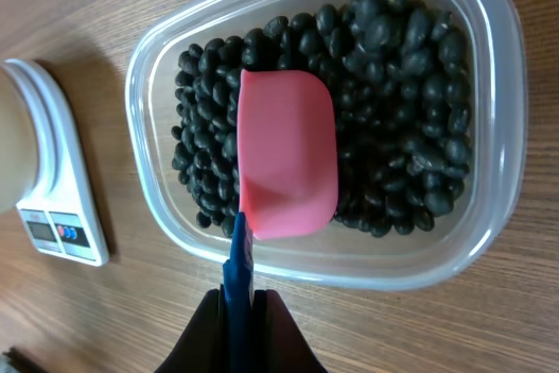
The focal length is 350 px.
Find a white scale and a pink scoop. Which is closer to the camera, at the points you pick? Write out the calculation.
White scale: at (58, 214), depth: about 36.6 cm
Pink scoop: at (286, 119), depth: about 13.2 cm
Compare the depths: 13.2 < 36.6
Closer to the camera: pink scoop
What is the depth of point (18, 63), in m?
0.332
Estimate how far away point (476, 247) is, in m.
0.102
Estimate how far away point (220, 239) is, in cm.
17.6
